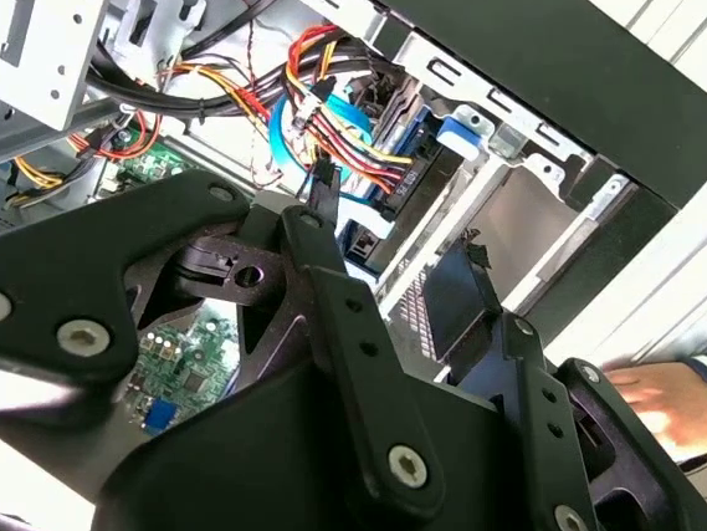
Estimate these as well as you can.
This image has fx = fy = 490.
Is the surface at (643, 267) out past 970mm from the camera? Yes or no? No.
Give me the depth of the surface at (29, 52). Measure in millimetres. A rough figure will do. Approximately 182mm.
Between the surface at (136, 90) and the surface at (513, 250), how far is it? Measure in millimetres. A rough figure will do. Approximately 225mm.
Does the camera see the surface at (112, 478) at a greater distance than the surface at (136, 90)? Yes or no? No.
